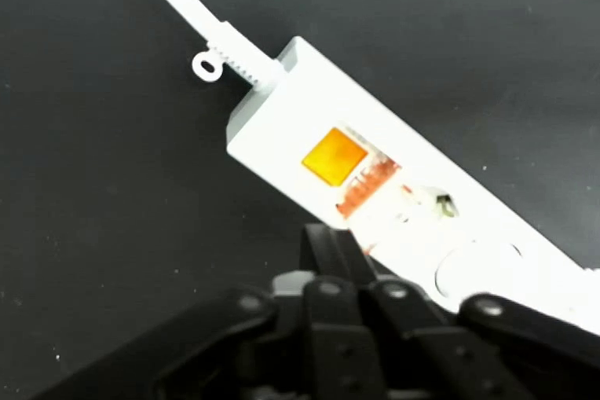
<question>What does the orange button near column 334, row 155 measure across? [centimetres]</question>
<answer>2 cm</answer>
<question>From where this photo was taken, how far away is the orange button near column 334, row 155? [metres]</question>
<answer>0.24 m</answer>
